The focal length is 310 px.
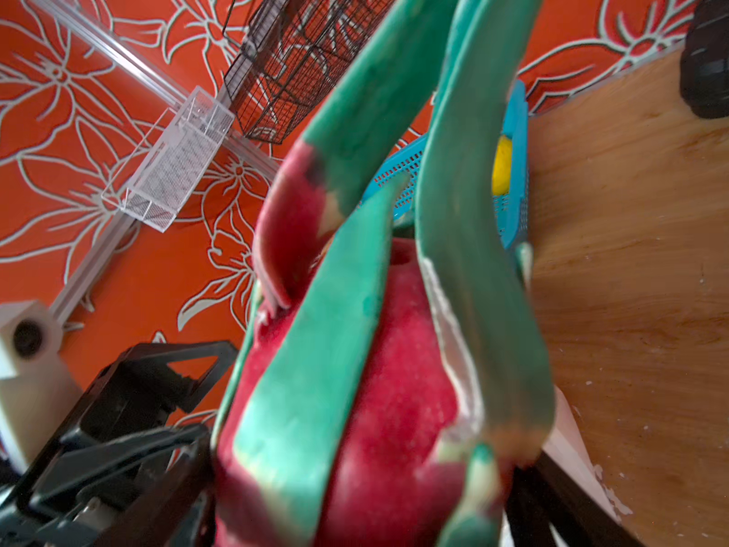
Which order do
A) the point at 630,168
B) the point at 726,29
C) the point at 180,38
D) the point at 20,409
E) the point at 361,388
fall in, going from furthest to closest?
1. the point at 180,38
2. the point at 630,168
3. the point at 726,29
4. the point at 20,409
5. the point at 361,388

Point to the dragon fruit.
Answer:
(390, 379)

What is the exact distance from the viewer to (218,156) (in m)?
0.774

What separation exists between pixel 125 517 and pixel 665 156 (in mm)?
477

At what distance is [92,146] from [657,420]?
93.2cm

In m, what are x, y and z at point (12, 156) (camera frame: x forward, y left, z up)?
(0.537, 0.630, 0.196)

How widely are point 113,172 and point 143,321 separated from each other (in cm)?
29.6

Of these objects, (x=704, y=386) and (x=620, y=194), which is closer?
(x=704, y=386)

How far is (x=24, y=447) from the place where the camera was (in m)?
0.176

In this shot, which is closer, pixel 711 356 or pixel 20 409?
pixel 20 409

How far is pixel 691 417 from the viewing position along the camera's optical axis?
0.231 m

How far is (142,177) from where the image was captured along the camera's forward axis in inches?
20.44

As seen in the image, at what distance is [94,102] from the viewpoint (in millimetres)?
623

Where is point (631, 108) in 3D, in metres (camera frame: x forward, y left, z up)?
(0.373, -0.330, 0.191)

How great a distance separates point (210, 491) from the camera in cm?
8.3

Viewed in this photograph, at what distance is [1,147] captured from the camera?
531 millimetres

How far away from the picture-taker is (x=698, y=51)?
0.278m

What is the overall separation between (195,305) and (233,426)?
727 millimetres
